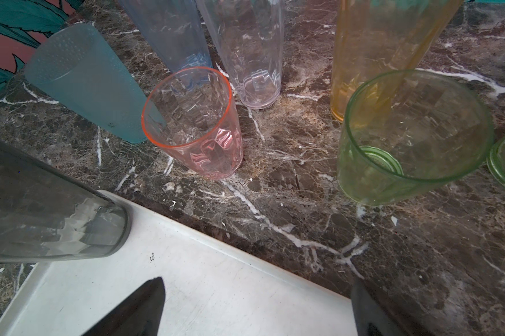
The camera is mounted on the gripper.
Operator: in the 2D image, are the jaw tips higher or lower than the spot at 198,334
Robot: higher
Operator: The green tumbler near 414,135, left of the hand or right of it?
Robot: right
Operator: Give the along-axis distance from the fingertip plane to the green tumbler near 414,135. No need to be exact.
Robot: approx. 11 centimeters
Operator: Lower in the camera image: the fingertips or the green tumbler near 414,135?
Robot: the fingertips
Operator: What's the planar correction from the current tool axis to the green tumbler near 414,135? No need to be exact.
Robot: right 14 centimeters / up 4 centimeters
